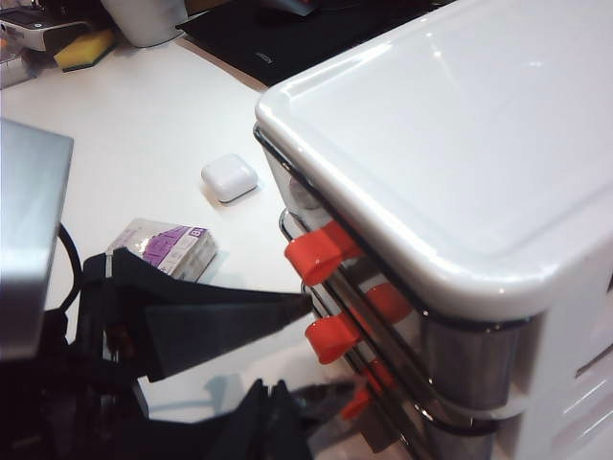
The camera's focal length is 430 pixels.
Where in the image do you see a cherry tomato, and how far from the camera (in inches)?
Not in the image.
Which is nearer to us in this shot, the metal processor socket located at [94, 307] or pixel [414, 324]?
No metal processor socket visible.
